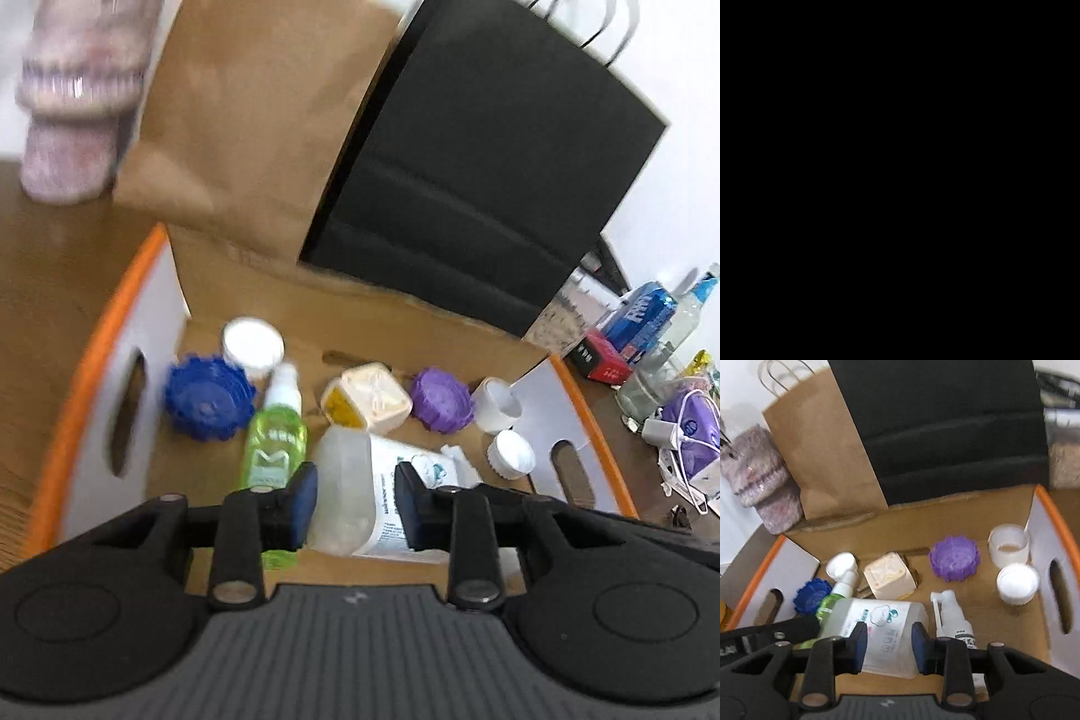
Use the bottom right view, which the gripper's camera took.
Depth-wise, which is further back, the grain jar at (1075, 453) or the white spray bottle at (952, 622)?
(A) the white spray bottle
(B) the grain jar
(B)
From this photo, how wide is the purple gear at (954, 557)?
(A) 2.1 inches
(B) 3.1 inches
(A)
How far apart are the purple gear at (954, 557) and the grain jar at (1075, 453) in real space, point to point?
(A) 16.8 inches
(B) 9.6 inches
(B)
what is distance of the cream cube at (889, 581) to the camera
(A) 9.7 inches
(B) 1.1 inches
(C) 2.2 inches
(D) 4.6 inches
(A)
